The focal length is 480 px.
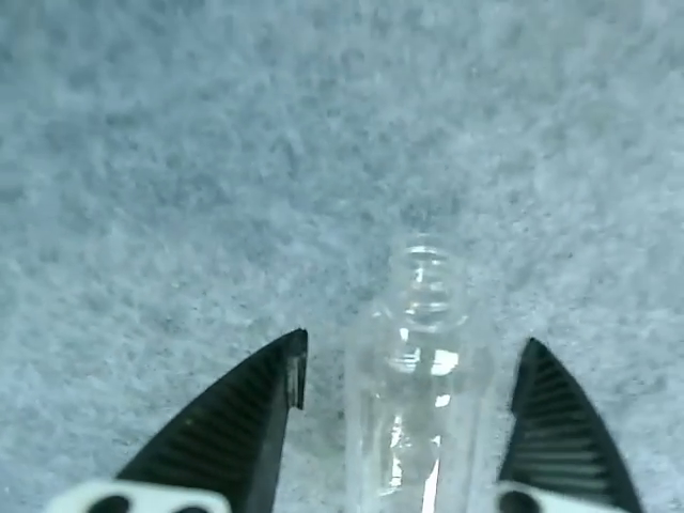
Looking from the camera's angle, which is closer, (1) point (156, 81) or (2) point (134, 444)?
(1) point (156, 81)

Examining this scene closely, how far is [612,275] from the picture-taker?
5.34 inches

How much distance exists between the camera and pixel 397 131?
0.123 metres

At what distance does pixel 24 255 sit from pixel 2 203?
0.053 feet

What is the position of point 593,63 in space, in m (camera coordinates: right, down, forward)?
(0.056, -0.045, 0.114)

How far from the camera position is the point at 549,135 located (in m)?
0.121

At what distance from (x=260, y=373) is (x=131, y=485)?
1.41 inches

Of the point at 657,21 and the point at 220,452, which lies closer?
the point at 220,452

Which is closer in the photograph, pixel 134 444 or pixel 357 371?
pixel 357 371

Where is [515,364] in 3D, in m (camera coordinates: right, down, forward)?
(0.050, 0.033, 0.148)

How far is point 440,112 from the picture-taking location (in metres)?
0.120

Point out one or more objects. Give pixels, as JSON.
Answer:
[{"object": "clear bottle", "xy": [425, 417]}]

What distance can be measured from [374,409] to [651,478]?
102 mm

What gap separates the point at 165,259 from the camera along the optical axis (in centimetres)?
14.1

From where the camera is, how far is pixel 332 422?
6.44 inches

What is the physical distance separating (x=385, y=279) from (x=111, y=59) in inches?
3.56

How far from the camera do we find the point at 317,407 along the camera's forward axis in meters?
0.162

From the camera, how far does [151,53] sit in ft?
0.383
